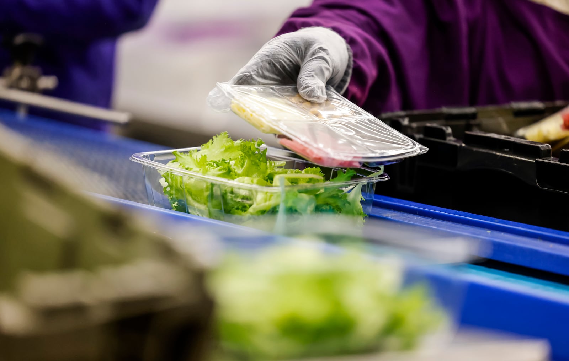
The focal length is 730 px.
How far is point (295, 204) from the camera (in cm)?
49.4
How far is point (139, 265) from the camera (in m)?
0.317
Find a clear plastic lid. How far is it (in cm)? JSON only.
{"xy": [317, 125], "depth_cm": 52.2}
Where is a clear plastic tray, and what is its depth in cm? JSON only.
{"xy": [242, 190], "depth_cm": 50.7}
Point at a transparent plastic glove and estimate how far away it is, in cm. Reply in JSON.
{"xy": [301, 62], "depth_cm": 64.5}
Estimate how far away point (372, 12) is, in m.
0.816
